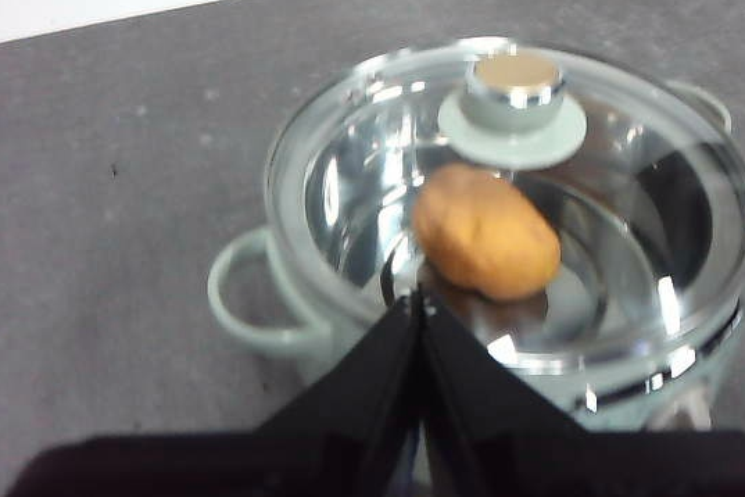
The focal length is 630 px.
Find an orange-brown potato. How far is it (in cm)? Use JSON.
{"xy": [487, 229], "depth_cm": 30.8}
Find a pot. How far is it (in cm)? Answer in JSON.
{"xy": [616, 253], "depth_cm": 39.5}
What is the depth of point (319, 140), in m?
0.358
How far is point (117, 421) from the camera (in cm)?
37.9
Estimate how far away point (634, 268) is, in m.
0.384
